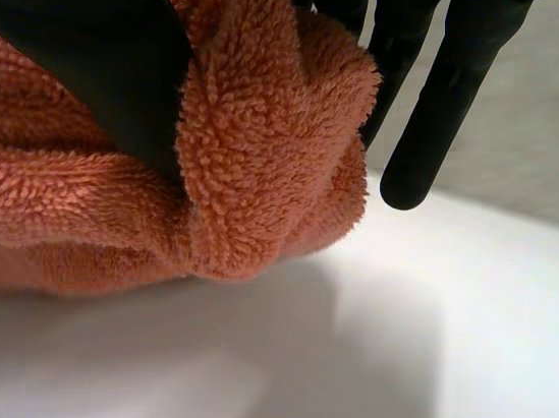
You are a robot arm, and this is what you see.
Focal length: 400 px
**Distance to pixel (378,242) exceeds distance to the white counter seen at (449,342) by how much? Report lengths in millimeters. A rough figure will do. Format: JSON**
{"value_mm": 107}

**Can you see whether pixel (507,216) or pixel (490,280) is farther from the camera? Format: JSON**
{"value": "pixel (507,216)"}

**I wonder if pixel (405,261) is further away from the camera than pixel (473,150). Format: JSON**
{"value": false}

**For the log: distance between the white counter seen at (449,342) and pixel (507,216)? Report lengths in millimeters. A rough figure will do. Format: JSON**
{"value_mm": 361}

**Depth to pixel (519,223), please. Report lengths in millimeters. A rough figure will do. Format: JSON**
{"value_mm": 487}

**What's the distance from my viewpoint to pixel (378,274)? Report lengths in millimeters. A rough figure will do. Format: JSON**
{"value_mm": 269}

**Checking: how far is pixel (405,261) from pixel (490,280)? Report lengths in millimeters. A rough figure will do. Format: JSON**
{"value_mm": 67}

**Compute the norm of the vector from pixel (473,150) to pixel (378,274). Report lengths in millimeters. A rough figure will do. Format: JSON**
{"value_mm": 361}

